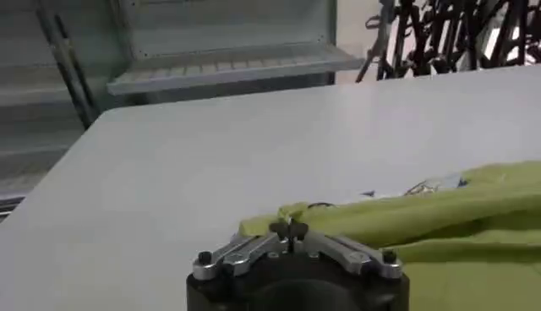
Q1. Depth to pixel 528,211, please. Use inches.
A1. 9 in

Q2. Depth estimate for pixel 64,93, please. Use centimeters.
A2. 85 cm

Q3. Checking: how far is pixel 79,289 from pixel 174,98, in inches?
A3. 47 in

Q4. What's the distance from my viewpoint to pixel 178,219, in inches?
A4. 11 in

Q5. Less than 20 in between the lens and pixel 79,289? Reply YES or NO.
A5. YES

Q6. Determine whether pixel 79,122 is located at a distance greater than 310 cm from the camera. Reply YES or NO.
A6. NO

